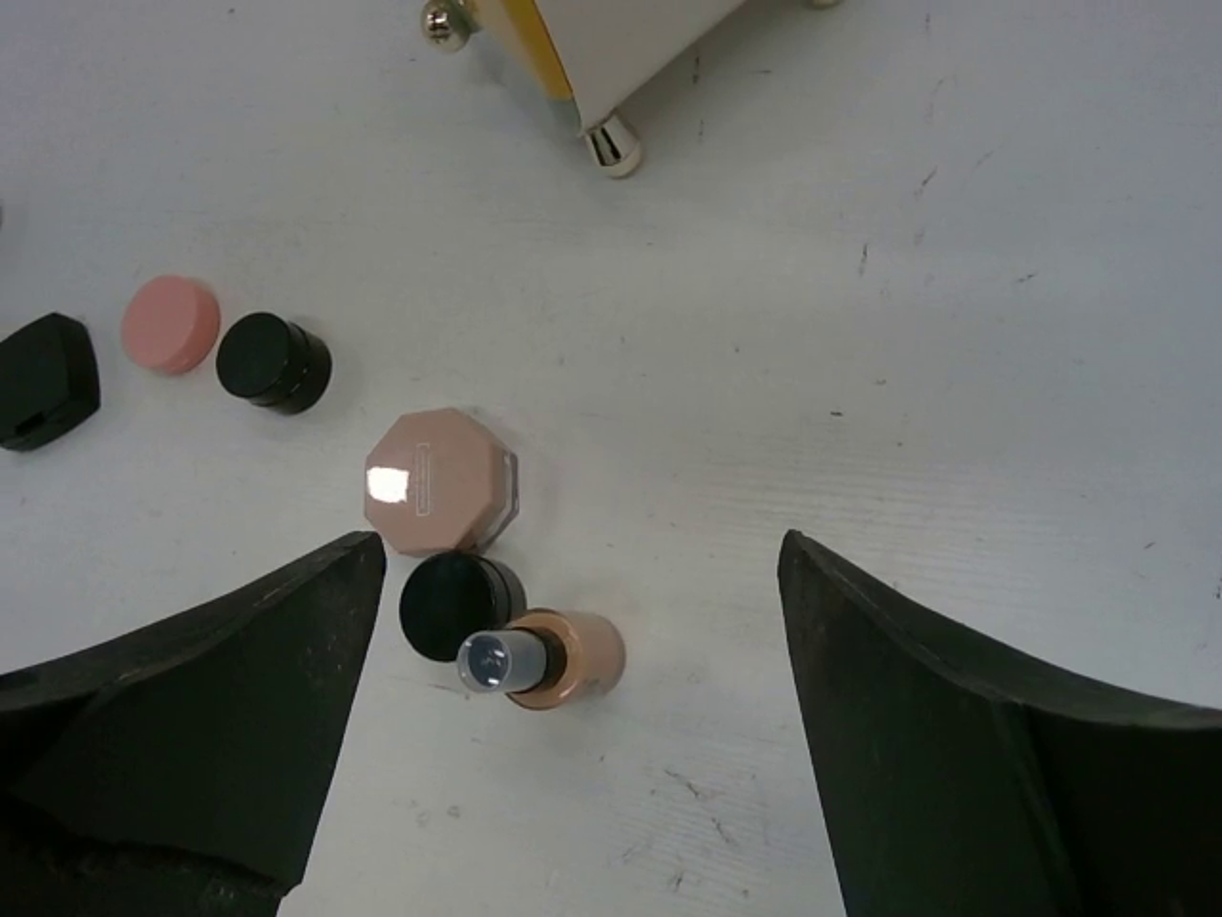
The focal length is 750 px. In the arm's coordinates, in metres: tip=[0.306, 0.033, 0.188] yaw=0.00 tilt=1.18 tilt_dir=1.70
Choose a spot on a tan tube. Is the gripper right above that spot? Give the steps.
Tan tube: pixel (545, 658)
Spot straight below the gripper: (717, 619)
Error right in the picture ≈ -0.049 m
Error up in the picture ≈ -0.017 m
Picture right, in the arm's axes = (cos(yaw), sin(yaw)) = (cos(0.00), sin(0.00)) = (1.000, 0.000)
Picture up, in the arm's axes = (-sin(yaw), cos(yaw)) = (0.000, 1.000)
Move = error right × picture right + error up × picture up = -0.049 × (1.000, 0.000) + (-0.017) × (0.000, 1.000) = (-0.049, -0.017) m
Target = tip + move = (0.306, 0.033) + (-0.049, -0.017) = (0.257, 0.016) m
Length of the move = √((-0.049)² + (-0.017)²) = 0.052 m
Lined up (within 0.02 m)? 0.052 ≥ 0.02, so no
